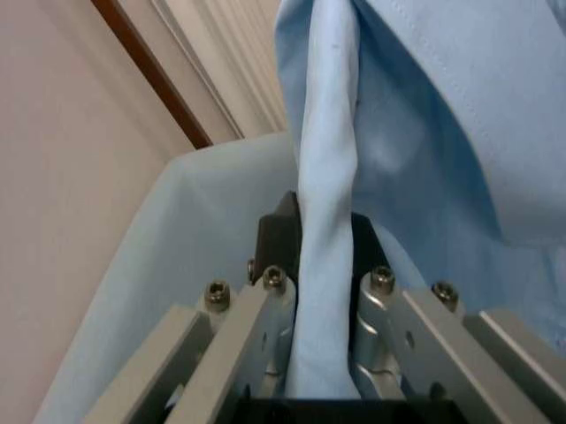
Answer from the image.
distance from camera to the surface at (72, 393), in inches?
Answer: 16.4 inches
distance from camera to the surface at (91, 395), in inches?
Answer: 16.6 inches
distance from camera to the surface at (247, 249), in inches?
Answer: 30.9 inches
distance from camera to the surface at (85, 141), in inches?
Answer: 25.3 inches
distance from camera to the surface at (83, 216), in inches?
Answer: 23.4 inches
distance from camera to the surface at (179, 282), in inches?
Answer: 23.9 inches
